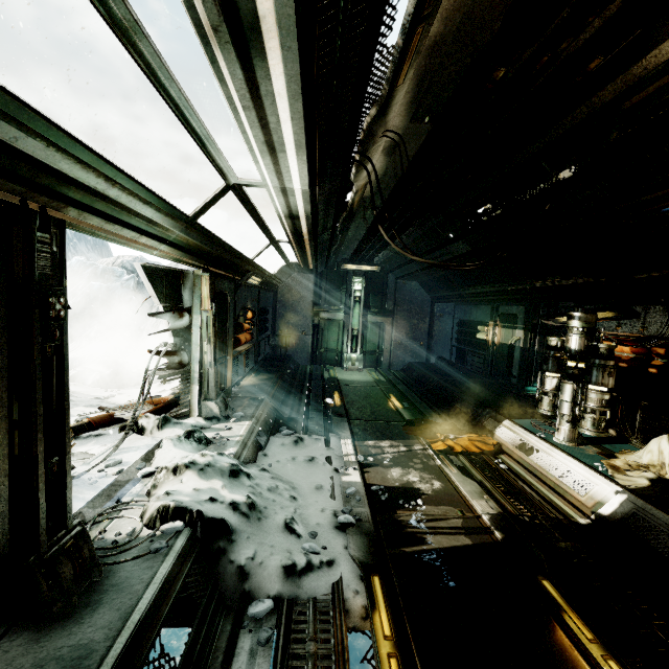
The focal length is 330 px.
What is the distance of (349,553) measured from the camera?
11.8 ft

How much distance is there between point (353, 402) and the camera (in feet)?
31.1

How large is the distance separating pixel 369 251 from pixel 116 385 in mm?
8847

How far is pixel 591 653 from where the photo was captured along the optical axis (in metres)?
2.67

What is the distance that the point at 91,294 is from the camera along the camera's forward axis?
56.4 ft

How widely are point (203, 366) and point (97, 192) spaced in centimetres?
382

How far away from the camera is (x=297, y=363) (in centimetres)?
1469

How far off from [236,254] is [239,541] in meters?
4.81

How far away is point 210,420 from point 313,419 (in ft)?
8.34

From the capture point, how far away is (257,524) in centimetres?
358

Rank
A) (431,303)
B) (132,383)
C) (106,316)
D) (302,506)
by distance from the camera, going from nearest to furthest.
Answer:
1. (302,506)
2. (132,383)
3. (431,303)
4. (106,316)

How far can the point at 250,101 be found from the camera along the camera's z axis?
235 cm

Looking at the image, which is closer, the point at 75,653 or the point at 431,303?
the point at 75,653

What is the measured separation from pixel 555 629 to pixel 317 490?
2856mm

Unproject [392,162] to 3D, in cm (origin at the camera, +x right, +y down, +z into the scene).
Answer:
(90, -267, 520)

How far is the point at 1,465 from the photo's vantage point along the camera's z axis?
2.18 metres

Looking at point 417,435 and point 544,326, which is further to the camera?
point 544,326

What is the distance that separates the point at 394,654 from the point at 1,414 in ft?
10.7

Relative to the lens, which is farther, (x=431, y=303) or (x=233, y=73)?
(x=431, y=303)

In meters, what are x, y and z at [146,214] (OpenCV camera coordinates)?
(-1.83, -1.16, 3.26)

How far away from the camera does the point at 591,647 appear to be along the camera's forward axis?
2.72 metres

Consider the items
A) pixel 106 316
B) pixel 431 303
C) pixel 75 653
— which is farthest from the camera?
pixel 106 316

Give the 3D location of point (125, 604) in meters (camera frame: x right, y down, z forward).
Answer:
(-1.49, 1.93, 2.39)
